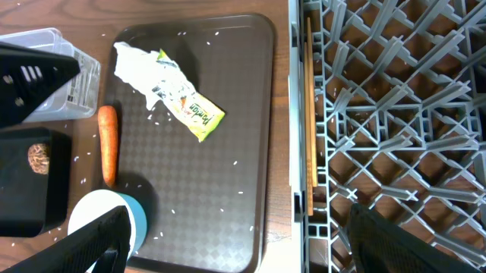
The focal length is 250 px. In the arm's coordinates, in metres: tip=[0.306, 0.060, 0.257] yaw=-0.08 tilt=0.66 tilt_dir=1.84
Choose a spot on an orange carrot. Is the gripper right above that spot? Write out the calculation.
Orange carrot: pixel (107, 114)
Where the gripper would land: (289, 193)
Error right in the picture ≈ -0.295 m
Error up in the picture ≈ 0.126 m
Picture right, in the arm's axes = (cos(yaw), sin(yaw)) = (cos(-0.08), sin(-0.08)) = (0.997, -0.080)
Picture up, in the arm's axes = (-sin(yaw), cos(yaw)) = (0.080, 0.997)
Move = error right * picture right + error up * picture up = -0.295 * (0.997, -0.080) + 0.126 * (0.080, 0.997) = (-0.284, 0.149) m
Target = tip + move = (0.306, 0.060) + (-0.284, 0.149) = (0.022, 0.209) m
Distance to move = sqrt((-0.284)^2 + 0.149^2) = 0.321 m
Lined up (within 0.02 m)? 0.321 >= 0.02, so no
